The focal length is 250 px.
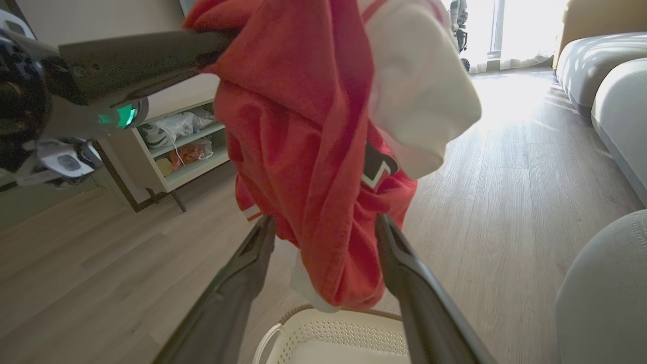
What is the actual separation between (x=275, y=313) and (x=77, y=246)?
1.305 metres

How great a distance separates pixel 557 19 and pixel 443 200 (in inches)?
92.60

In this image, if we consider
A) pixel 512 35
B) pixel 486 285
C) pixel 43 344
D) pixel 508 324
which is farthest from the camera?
pixel 512 35

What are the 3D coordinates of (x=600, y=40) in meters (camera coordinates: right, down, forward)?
(1.728, -0.885, 1.467)

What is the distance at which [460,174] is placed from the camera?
1.116 metres

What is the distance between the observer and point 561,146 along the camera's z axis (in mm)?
1142

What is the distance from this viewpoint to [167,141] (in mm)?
1341

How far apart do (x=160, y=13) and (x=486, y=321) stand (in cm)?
208.8

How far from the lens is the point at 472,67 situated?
3.035 metres

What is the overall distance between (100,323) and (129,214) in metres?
0.869

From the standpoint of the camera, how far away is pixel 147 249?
1.108 meters

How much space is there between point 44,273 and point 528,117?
2.745m

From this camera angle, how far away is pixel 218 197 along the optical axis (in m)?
1.418

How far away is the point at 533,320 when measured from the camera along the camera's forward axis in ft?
1.761

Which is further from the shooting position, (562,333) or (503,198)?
(503,198)

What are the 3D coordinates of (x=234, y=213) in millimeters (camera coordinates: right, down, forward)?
(-429, 150, 1228)

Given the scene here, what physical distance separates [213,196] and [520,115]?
1954mm

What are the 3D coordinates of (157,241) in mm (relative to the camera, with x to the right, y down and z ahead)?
(-761, 274, 1153)

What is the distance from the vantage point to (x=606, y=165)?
37.39 inches

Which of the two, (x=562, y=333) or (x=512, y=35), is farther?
(x=512, y=35)

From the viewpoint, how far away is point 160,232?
3.988 feet

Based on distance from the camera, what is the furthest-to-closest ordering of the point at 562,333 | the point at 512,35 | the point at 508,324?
the point at 512,35 → the point at 508,324 → the point at 562,333

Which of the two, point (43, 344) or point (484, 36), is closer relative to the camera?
point (43, 344)
